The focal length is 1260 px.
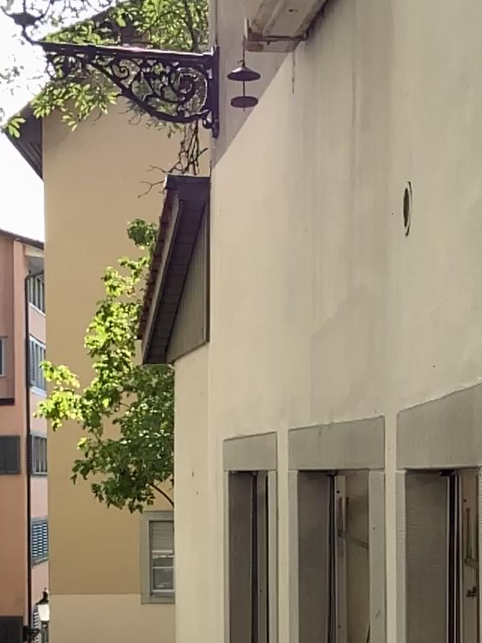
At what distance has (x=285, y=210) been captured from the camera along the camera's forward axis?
4817mm

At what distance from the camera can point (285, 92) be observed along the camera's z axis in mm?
4912

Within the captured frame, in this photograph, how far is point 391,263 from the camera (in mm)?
3362

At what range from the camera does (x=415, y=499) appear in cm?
324

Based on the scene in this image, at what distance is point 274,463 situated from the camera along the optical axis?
487 centimetres

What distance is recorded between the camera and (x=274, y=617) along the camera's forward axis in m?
4.82

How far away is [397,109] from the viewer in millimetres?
3322

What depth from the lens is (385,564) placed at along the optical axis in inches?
129
